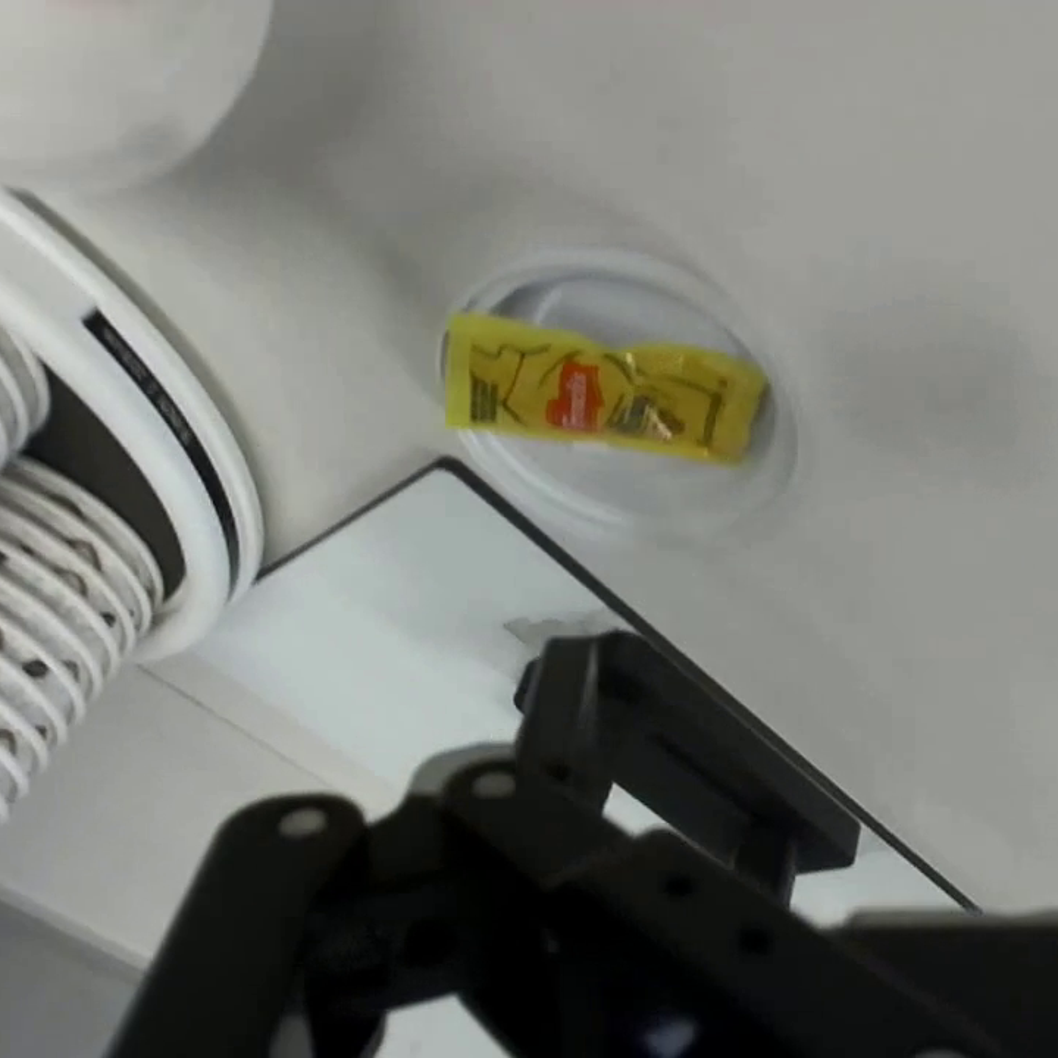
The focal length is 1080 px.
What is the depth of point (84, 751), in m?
0.48
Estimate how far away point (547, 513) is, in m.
0.32
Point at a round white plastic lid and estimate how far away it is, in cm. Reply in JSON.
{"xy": [617, 494], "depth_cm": 30.6}
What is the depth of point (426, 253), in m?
0.26
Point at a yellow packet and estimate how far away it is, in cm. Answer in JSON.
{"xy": [651, 398], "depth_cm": 22.3}
